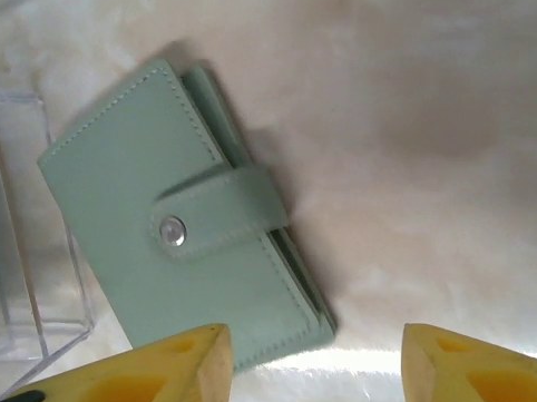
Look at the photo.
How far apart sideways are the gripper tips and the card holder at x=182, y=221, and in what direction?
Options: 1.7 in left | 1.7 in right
1.7 in left
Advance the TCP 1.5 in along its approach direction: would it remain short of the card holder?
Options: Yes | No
Yes
